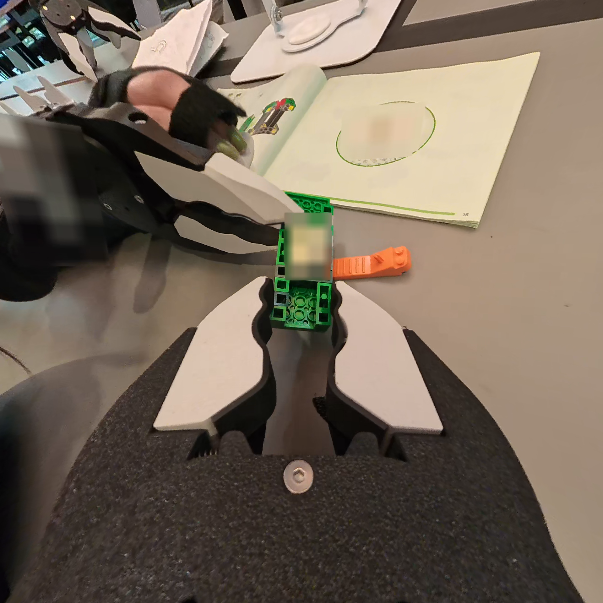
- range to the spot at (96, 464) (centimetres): 5.4
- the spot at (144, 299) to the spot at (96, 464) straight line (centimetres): 22.0
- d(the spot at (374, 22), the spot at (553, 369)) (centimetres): 42.6
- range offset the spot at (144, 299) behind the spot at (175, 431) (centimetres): 18.2
